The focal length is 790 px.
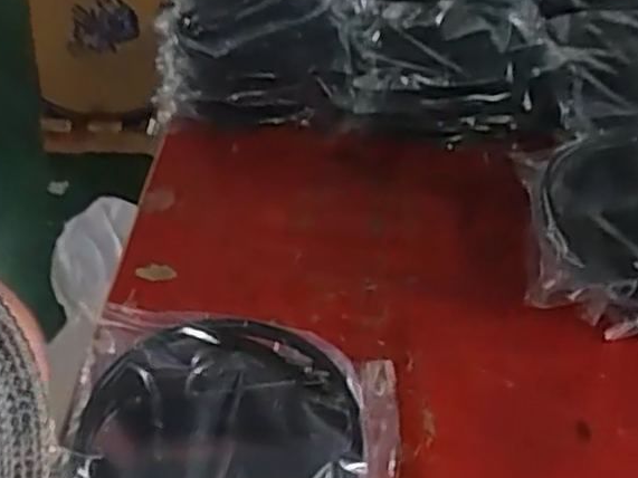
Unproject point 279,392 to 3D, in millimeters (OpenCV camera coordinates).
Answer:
(-36, 136, 694)

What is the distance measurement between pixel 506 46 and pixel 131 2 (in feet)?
3.582

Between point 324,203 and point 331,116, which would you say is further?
point 331,116

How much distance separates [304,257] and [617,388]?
35.1 centimetres

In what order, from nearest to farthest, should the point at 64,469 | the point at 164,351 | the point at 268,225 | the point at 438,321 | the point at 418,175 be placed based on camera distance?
the point at 64,469, the point at 164,351, the point at 438,321, the point at 268,225, the point at 418,175

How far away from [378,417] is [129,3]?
4.851ft

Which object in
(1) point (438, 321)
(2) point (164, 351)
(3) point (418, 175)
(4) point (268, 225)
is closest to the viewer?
(2) point (164, 351)

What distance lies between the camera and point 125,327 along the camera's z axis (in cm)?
71.3

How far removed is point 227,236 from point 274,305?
5.52 inches

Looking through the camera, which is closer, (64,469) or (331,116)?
(64,469)

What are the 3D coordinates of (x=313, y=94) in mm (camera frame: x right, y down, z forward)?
(-11, -193, 1069)

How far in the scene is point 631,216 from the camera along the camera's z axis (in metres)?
0.864

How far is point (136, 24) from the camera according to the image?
192.4 centimetres

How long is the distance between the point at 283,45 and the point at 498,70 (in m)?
0.296

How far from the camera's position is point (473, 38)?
3.686ft

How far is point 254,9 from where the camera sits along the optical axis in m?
1.210

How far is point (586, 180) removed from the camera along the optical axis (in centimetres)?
94.4

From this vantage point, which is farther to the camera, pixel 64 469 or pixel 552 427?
pixel 552 427

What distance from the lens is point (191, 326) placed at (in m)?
0.717

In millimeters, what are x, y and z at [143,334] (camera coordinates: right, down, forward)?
(-163, 88, 713)

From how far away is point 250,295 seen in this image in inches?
33.29

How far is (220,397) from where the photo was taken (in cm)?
67.8

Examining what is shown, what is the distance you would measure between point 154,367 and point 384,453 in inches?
8.64
